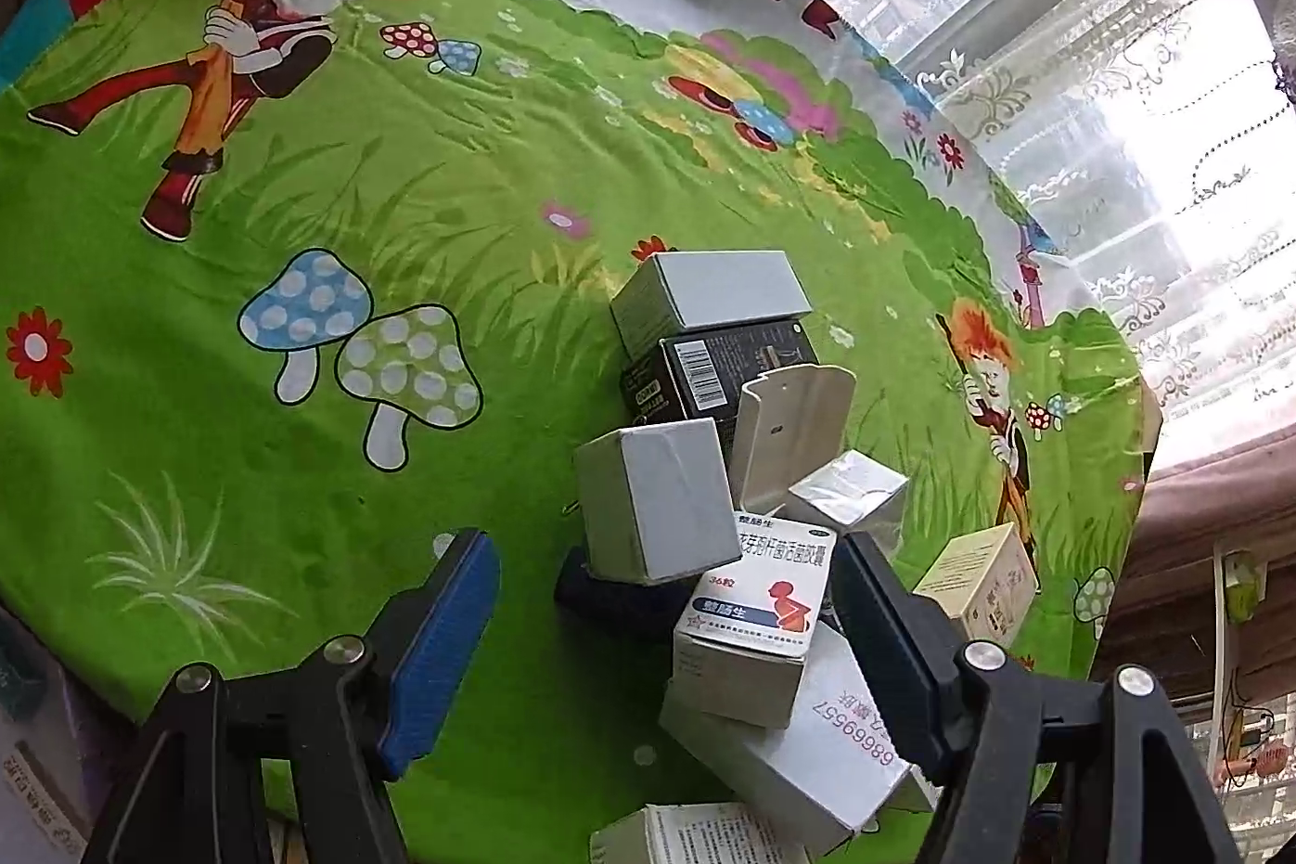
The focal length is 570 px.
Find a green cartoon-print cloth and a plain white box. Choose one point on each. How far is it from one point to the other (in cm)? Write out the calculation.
Green cartoon-print cloth: pixel (282, 247), depth ≈ 18.9 cm
Plain white box: pixel (653, 486), depth ≈ 15.9 cm
Offset across the image ≈ 17.2 cm
Depth offset = 18.9 − 15.9 = 3.0 cm
Straight-line distance = √(offset across the image² + depth offset²) = √(17.2² + 3.0²) = 17.5 cm
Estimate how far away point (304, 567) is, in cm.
15.7
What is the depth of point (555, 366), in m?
0.235
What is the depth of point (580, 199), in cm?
27.8
